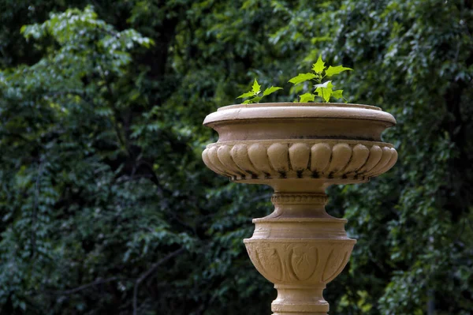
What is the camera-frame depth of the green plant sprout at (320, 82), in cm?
785.5
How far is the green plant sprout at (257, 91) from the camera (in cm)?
789.1
